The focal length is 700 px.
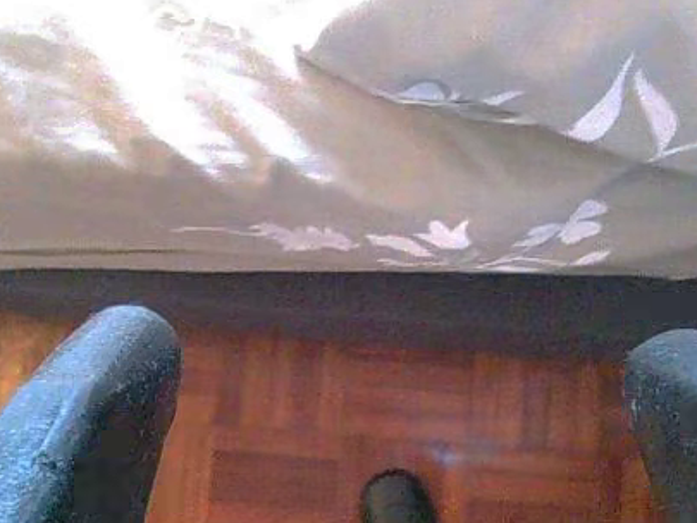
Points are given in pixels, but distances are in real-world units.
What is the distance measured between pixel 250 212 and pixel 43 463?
26.4 cm

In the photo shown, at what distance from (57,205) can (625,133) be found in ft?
0.827

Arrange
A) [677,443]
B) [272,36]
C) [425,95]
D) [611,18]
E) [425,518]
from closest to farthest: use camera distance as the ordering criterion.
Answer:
[677,443] → [611,18] → [425,95] → [272,36] → [425,518]

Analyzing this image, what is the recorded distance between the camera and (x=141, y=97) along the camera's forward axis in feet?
0.945

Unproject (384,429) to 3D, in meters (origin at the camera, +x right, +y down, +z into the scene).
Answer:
(0.036, 0.169, 0.689)

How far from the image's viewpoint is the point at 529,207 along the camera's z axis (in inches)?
11.69

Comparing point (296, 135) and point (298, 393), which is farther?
point (298, 393)

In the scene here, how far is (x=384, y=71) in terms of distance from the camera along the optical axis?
0.220 m

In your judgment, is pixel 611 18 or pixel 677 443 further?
pixel 611 18

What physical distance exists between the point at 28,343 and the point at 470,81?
637 millimetres

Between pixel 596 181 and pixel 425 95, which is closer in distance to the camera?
pixel 425 95

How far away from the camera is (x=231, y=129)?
0.292 m

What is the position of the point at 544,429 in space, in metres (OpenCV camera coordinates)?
(0.196, 0.168, 0.681)

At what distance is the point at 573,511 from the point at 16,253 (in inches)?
21.74

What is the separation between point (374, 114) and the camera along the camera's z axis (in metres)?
0.278

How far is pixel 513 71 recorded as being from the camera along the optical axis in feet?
0.698

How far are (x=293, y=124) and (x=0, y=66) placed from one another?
0.120 metres

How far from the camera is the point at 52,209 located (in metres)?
0.337

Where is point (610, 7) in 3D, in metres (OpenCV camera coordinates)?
(0.071, -0.068, 0.192)

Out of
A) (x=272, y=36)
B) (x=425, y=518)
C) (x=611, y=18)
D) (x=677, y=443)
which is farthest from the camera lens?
(x=425, y=518)

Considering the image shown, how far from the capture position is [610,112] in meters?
0.223

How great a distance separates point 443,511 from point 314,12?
21.28 inches

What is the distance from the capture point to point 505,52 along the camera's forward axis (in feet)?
0.679
